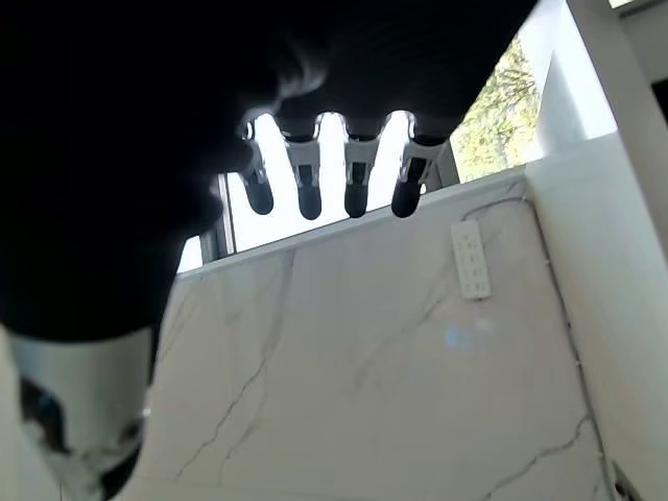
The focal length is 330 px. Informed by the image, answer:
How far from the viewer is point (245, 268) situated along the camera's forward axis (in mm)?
1028

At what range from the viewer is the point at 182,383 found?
107.4 cm

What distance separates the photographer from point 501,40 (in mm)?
72

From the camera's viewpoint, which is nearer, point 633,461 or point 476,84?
point 476,84

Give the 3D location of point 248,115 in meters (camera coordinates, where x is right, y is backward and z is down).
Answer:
(-0.014, -0.066, -0.030)

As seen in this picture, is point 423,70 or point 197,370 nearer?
point 423,70

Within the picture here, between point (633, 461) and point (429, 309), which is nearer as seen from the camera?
point (633, 461)

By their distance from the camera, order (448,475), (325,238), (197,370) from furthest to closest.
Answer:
1. (197,370)
2. (325,238)
3. (448,475)

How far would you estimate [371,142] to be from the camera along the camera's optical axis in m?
0.134

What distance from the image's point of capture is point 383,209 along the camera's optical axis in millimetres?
855

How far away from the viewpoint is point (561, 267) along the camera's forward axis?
632 mm

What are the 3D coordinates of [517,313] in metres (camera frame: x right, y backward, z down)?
(0.421, -0.701, 0.100)

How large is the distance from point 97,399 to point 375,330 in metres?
0.781

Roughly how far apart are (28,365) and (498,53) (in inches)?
4.63

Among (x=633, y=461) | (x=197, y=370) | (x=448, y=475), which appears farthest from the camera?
(x=197, y=370)

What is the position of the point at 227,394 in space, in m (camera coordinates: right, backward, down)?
(-0.274, -0.992, 0.383)

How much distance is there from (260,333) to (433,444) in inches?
20.67

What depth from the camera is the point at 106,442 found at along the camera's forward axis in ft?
0.295

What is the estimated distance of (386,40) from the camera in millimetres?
71

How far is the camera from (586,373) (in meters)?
0.624

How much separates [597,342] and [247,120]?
670mm

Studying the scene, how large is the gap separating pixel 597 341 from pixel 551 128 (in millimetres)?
347
